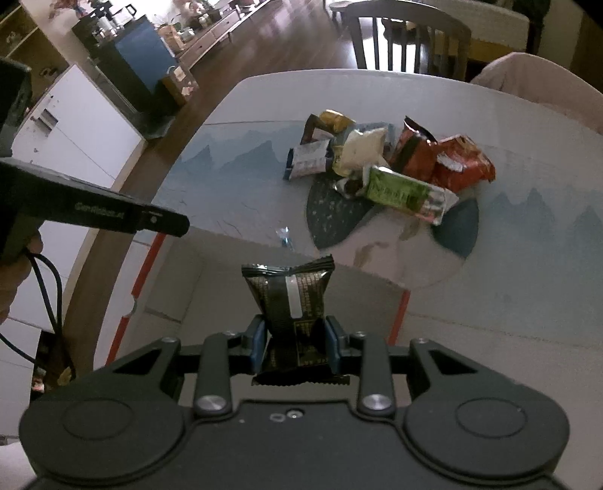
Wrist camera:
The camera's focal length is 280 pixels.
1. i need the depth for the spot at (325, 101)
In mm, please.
Around 468mm.
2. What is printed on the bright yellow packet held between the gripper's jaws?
The packet held between the jaws is not bright yellow; it is predominantly black.
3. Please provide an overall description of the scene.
A black gripper holds a small wrapped packet above an open box on a light-coloured table in a home interior. A pile of assorted packets lies farther back on the table, and another black device is held by a hand at the left. Chairs, a wooden floor and furniture are visible in the background.
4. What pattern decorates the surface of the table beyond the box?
The surface bears a pattern of bluish-grey mountain silhouettes.
